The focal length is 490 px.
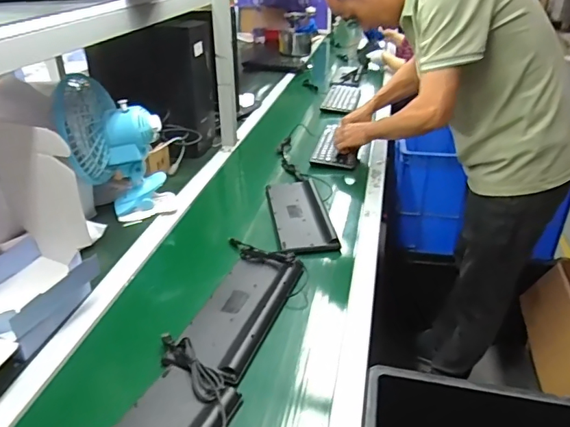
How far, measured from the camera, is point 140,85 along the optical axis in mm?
1309

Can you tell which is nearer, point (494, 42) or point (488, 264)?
point (494, 42)

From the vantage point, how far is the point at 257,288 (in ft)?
2.822

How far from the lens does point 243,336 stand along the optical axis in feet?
2.433

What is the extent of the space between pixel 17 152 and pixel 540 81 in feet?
3.295

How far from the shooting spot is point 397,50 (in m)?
2.250

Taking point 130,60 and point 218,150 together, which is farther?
point 218,150

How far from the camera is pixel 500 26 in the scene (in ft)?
3.222

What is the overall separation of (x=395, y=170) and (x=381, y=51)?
0.837 meters

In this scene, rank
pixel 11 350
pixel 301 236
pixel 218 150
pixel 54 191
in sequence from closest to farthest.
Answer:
pixel 11 350 → pixel 54 191 → pixel 301 236 → pixel 218 150

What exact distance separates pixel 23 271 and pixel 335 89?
1360 millimetres

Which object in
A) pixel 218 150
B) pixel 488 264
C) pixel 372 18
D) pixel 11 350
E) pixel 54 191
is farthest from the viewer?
pixel 218 150

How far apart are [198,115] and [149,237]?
0.452 metres

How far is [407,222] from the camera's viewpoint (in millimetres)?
1569

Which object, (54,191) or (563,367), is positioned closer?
(54,191)

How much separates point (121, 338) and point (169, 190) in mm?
371

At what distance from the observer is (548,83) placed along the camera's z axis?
1013 mm

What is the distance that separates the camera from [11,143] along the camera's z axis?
76.7 cm

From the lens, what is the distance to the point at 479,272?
4.193ft

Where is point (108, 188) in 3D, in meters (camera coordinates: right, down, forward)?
(-0.399, -0.057, 1.102)

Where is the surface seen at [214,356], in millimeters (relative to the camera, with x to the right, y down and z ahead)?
(-103, 208, 708)

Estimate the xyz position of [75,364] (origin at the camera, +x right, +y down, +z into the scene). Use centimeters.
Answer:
(-40.0, 28.9, 93.2)

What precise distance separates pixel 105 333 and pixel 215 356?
0.364 metres
